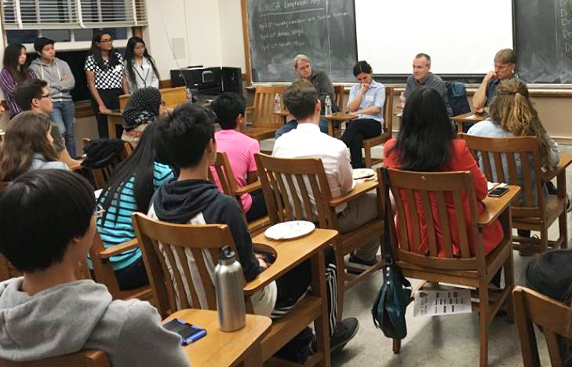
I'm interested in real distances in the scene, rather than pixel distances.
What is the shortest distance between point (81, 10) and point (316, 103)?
451cm

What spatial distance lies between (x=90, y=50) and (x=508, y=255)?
5.42 metres

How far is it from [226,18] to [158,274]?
6800 mm

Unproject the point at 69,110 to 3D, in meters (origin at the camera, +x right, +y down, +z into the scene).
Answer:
(-2.25, -0.75, 6.78)

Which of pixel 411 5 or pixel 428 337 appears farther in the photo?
pixel 411 5

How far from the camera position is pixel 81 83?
24.3ft

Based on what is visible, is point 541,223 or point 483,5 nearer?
point 541,223

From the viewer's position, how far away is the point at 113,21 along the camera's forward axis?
7.47m

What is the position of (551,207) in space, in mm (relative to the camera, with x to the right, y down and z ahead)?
(1390, 125, 3418)

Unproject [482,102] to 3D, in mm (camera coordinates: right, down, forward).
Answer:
(1608, -663, 5340)

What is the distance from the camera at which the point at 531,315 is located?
1.44 meters

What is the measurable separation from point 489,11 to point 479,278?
439 centimetres

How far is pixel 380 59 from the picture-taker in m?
7.23

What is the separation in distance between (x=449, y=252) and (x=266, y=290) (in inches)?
32.7

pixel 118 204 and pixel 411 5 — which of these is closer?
pixel 118 204

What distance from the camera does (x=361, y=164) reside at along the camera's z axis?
595 centimetres

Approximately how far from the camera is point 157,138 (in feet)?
8.31

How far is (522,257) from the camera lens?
12.3 feet

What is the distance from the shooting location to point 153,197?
2387 millimetres

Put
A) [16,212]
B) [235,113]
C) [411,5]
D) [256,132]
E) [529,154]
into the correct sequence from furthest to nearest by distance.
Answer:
[411,5] > [256,132] > [235,113] > [529,154] > [16,212]

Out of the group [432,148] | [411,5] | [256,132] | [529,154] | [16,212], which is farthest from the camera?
[411,5]

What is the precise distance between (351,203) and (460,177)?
3.01 ft

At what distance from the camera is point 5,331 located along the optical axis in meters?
1.27
